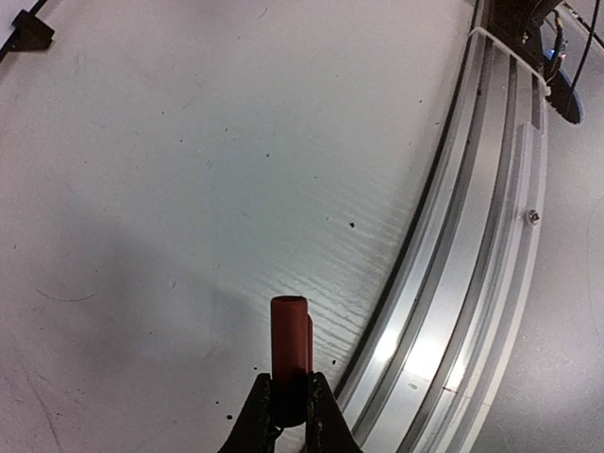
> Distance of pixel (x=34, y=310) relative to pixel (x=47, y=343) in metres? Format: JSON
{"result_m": 0.018}
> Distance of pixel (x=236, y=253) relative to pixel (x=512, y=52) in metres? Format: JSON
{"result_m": 0.307}
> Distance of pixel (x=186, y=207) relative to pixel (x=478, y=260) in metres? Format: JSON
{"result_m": 0.161}
